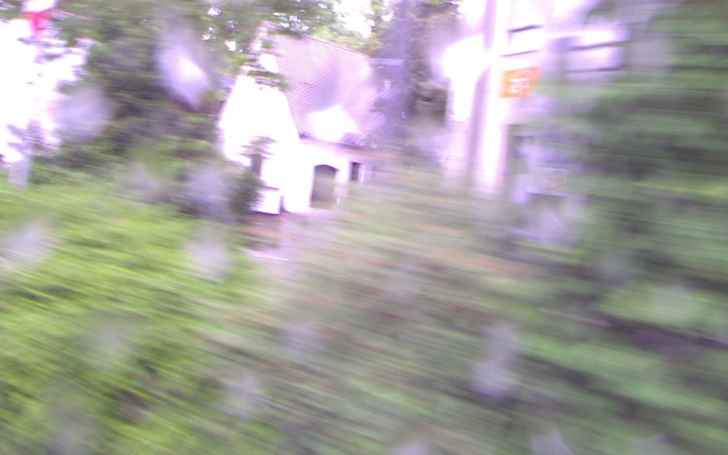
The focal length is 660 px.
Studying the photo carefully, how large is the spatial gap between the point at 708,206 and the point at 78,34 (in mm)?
7819

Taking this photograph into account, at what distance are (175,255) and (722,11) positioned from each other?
2857mm

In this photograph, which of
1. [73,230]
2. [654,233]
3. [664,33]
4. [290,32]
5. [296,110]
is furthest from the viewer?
[296,110]

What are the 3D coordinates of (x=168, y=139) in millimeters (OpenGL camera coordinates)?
(-1876, 815, -6408)

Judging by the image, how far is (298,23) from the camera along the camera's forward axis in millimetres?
7344

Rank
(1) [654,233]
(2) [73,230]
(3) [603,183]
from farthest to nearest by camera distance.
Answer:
(2) [73,230], (3) [603,183], (1) [654,233]

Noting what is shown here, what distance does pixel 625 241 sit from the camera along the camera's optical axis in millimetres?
2043

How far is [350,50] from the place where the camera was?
4855 cm

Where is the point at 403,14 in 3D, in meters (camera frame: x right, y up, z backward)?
(0.23, 1.19, -3.79)

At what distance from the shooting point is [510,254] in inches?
111

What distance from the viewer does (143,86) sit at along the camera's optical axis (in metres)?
6.30

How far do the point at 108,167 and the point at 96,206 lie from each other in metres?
2.04

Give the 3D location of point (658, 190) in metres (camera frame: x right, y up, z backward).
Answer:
(0.92, 0.11, -2.05)

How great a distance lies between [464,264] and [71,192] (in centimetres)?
388

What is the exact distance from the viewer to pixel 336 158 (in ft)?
118

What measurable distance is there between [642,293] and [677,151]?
46cm

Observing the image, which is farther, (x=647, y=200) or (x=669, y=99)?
(x=647, y=200)

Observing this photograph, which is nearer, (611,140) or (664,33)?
(611,140)

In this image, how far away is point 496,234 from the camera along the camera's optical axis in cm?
272

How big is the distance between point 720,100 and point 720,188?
0.29 meters

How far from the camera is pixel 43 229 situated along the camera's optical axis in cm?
406

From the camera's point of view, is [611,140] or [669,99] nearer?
[669,99]

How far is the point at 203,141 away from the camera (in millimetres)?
6345
